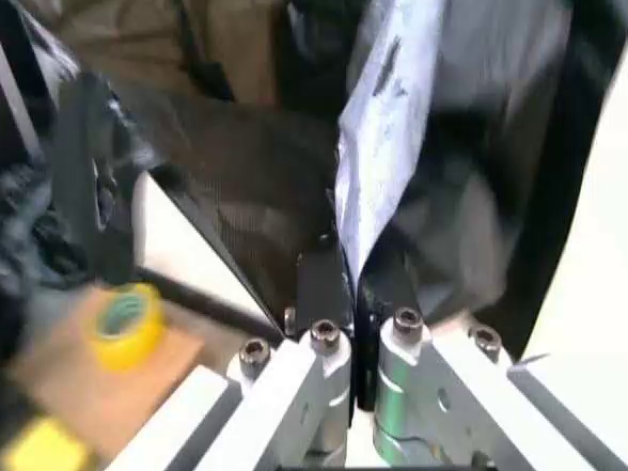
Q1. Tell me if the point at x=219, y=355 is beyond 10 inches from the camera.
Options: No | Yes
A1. Yes

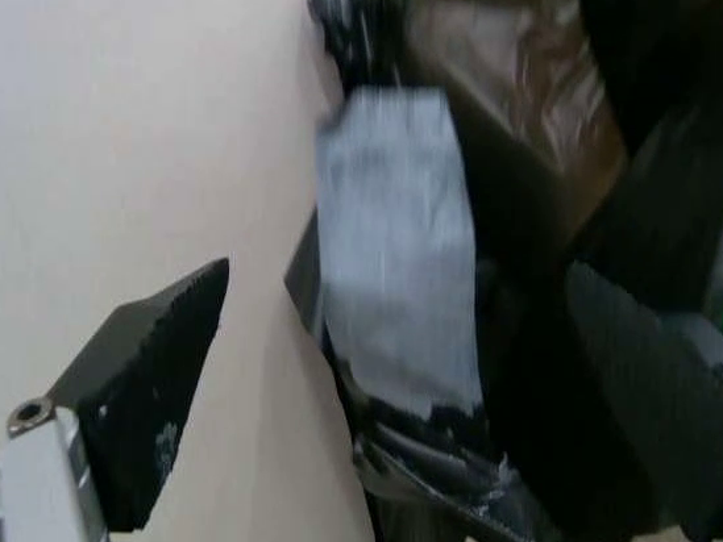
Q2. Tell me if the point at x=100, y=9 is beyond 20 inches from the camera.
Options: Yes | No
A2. No

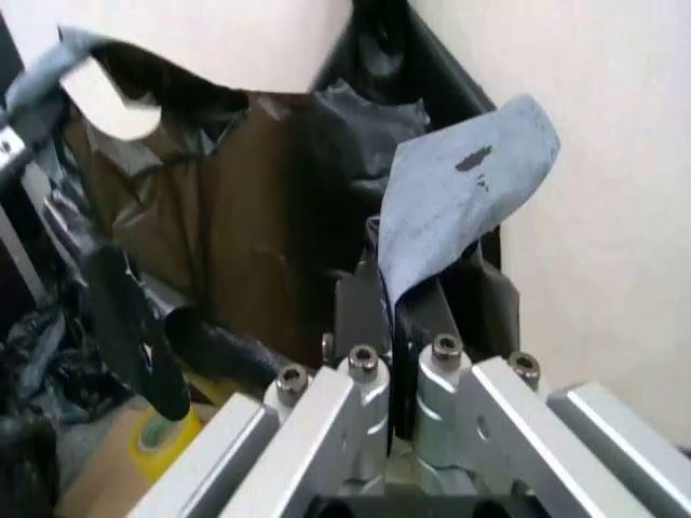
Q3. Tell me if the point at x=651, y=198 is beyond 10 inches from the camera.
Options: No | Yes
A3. Yes

